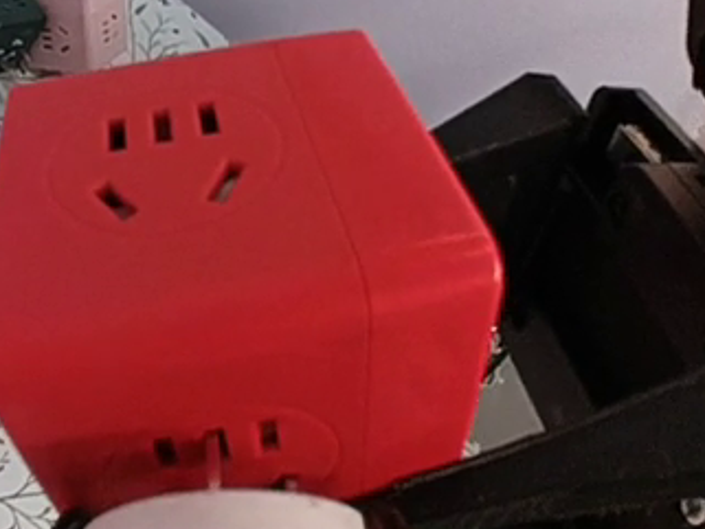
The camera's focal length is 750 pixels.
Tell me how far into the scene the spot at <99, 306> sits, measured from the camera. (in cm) 7.4
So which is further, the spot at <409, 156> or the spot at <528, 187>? spot at <528, 187>
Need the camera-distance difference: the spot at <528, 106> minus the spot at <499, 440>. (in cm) -50.9
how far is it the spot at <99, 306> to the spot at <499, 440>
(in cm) 63.4
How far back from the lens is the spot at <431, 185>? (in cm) 8.9
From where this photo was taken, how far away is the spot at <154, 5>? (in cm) 65.7
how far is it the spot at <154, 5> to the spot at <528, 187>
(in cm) 58.8
